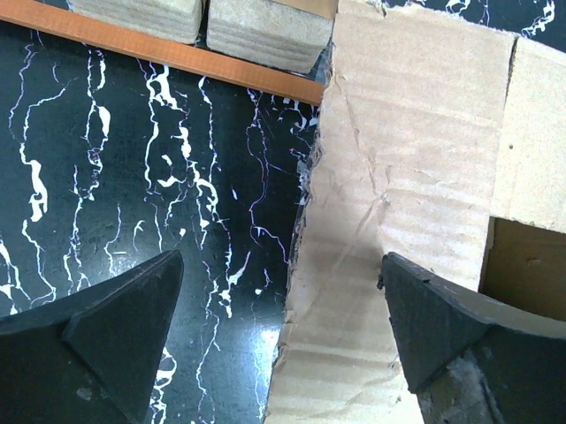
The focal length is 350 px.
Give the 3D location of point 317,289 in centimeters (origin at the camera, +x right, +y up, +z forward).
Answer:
(1.4, -3.2, 14.7)

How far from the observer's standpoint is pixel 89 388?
0.269 ft

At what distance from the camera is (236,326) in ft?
1.06

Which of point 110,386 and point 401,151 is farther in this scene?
point 401,151

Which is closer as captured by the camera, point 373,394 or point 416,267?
point 416,267

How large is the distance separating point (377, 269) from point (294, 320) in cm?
4.2

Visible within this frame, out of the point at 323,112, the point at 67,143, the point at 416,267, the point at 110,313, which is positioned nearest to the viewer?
the point at 110,313

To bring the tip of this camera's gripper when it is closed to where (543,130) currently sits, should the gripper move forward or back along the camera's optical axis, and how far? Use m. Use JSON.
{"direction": "forward", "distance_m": 0.021}

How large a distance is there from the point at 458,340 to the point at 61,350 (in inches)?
3.60

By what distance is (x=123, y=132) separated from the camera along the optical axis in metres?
0.31

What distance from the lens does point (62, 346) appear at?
7.2cm

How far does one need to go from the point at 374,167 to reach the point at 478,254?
0.221ft

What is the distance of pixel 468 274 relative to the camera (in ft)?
0.53

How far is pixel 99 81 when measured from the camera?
1.007 ft

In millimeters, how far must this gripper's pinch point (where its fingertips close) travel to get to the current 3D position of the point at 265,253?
185

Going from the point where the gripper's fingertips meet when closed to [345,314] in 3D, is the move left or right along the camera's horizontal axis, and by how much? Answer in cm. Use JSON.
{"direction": "right", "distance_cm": 2.8}

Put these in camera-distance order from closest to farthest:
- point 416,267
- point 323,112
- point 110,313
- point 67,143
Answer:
1. point 110,313
2. point 416,267
3. point 323,112
4. point 67,143

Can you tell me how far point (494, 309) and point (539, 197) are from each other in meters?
0.12

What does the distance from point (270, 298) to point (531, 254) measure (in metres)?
0.25

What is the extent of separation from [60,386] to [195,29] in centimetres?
28.4

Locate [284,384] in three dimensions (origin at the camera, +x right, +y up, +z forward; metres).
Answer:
(0.000, -0.071, 0.144)

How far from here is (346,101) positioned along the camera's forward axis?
0.15 meters

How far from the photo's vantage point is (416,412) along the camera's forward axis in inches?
6.11

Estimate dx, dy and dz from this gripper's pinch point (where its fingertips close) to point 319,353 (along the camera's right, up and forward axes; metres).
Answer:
(0.017, -0.040, -0.002)

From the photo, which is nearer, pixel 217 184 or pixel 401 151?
pixel 401 151

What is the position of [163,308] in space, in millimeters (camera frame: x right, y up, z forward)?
(-46, -35, 130)

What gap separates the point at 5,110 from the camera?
29.0cm
